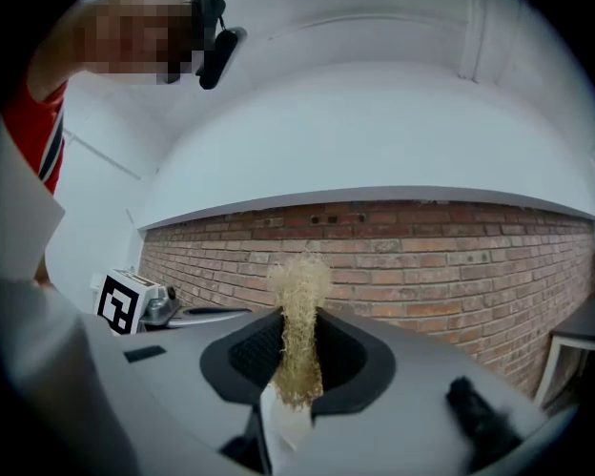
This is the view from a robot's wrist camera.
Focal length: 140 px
In terms of distance from the camera, by what margin does the point at column 379, row 259 exceed the scrubber seen at column 298, row 318, in centimetres? Return JSON.
Answer:
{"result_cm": 39.5}
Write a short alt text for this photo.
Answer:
A fisheye view of black gripper jaws holding a bristly object in front of a partly brick wall.
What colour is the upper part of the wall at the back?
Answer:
The upper part of the back wall is white.
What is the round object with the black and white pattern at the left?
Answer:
It's not round; it's boxy.
How far from the scrubber seen at column 298, row 318 is the point at column 379, row 259, in centimetres? Return JSON.
Answer:
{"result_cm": 49.9}
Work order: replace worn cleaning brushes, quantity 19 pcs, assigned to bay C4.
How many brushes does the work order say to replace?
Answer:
19 pcs
